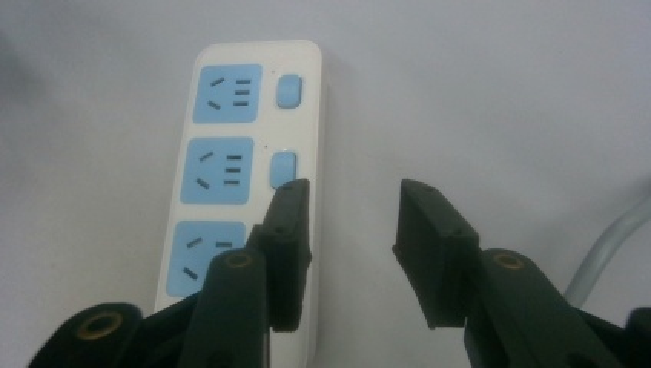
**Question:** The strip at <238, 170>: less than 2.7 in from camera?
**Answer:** No.

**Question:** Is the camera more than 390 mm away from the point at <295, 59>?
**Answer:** No.

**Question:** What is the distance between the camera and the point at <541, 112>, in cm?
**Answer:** ~18.1 cm.

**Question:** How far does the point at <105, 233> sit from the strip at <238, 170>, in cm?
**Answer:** ~9.6 cm.

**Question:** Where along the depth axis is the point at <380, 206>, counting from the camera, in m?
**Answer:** ~0.177 m.

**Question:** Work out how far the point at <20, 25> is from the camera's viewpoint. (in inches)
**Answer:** ~9.4 in.

